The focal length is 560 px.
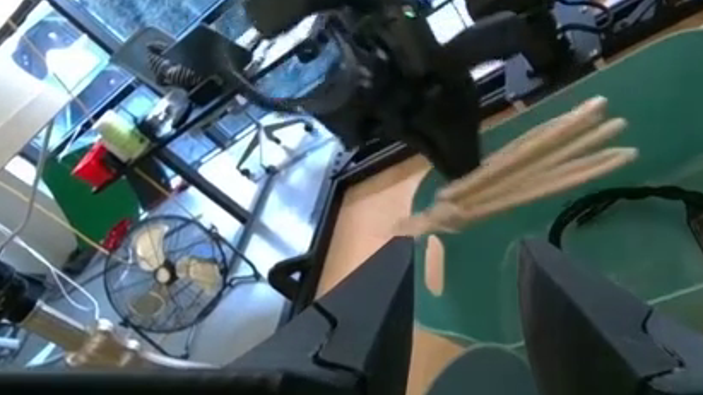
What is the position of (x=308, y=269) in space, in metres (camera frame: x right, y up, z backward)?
(-0.055, -0.095, -0.758)

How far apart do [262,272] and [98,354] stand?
2605 millimetres

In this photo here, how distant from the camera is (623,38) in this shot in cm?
59.3

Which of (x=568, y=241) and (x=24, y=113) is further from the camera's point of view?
(x=568, y=241)

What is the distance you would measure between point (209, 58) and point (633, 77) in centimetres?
229.1

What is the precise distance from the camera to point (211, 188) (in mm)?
3460

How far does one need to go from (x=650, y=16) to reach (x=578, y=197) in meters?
0.249

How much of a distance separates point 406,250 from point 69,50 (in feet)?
14.785

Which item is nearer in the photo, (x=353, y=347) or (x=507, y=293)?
(x=353, y=347)

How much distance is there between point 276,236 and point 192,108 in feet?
2.982

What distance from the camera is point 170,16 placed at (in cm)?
387.0

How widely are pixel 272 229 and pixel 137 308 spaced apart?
798 millimetres

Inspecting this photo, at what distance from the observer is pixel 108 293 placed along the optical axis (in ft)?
10.552

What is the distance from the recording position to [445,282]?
45.7 cm

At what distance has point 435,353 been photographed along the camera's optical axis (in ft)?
1.722

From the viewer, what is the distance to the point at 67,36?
13.009 feet

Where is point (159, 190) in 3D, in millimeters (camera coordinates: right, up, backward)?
(-1229, 51, -3746)

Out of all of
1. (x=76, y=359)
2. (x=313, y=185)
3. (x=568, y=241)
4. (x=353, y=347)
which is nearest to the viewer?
(x=353, y=347)

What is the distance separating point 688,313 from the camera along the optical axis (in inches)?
12.78

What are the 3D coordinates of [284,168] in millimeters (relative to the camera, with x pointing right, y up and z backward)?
(-434, 199, -3764)

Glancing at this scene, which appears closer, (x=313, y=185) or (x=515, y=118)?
(x=515, y=118)

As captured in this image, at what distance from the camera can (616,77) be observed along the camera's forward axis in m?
0.414

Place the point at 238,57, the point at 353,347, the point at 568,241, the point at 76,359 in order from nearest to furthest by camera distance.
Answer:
the point at 353,347 < the point at 76,359 < the point at 568,241 < the point at 238,57
